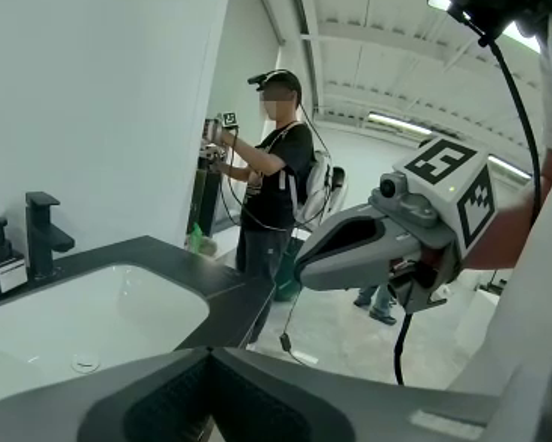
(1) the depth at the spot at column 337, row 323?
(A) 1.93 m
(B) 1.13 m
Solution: A
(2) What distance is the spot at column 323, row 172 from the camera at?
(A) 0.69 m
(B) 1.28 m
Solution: B
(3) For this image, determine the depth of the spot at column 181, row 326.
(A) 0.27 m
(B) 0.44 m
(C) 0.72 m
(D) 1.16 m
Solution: B
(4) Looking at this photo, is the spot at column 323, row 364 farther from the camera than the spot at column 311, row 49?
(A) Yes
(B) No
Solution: B
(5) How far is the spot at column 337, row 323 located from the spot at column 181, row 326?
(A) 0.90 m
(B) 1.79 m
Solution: B
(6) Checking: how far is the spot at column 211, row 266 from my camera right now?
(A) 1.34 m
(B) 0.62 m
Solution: B
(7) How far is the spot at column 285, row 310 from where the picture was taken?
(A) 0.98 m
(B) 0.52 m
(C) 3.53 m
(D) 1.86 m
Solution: D
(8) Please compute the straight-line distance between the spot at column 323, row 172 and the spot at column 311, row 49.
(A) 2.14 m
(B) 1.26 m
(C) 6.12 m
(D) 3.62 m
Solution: A
